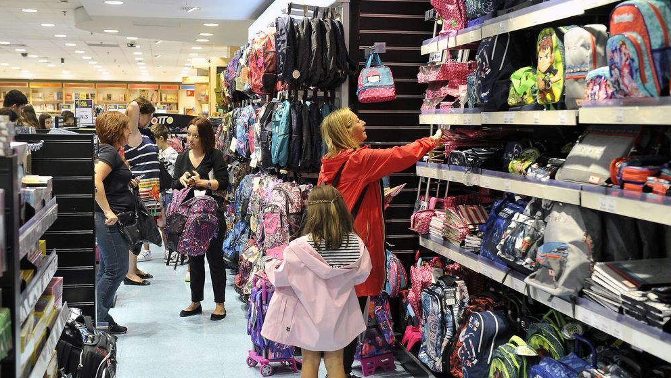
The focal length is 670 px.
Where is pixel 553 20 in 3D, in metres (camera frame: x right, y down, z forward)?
(0.93, -0.72, 2.91)

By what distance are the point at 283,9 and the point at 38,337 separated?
3859 mm

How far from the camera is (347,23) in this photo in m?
4.86

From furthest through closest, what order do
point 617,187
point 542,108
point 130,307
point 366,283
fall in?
point 130,307 → point 366,283 → point 542,108 → point 617,187

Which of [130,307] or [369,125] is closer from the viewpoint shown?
[369,125]

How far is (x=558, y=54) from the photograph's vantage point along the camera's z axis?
2.88 metres

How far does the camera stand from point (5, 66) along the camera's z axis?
2280 centimetres

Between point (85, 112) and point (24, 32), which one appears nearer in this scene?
point (85, 112)

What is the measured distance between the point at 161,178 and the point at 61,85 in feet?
70.5

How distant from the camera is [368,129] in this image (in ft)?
16.2

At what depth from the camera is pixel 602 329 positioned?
2.49 m

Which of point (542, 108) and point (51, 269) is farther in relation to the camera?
point (542, 108)

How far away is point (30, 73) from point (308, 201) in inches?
981

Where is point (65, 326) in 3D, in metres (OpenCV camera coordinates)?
(-1.29, 0.66, 3.16)

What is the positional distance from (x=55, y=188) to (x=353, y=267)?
199 cm

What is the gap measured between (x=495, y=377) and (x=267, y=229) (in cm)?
225

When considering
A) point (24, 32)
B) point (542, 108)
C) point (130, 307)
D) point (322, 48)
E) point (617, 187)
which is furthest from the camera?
point (24, 32)

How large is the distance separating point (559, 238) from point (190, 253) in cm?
358

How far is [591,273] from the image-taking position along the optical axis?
2.68 meters

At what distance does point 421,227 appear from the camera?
4.31m

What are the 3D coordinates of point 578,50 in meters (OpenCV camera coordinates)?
(0.96, -0.55, 2.70)

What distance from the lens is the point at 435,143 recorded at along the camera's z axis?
155 inches

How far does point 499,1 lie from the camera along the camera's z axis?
11.2 feet
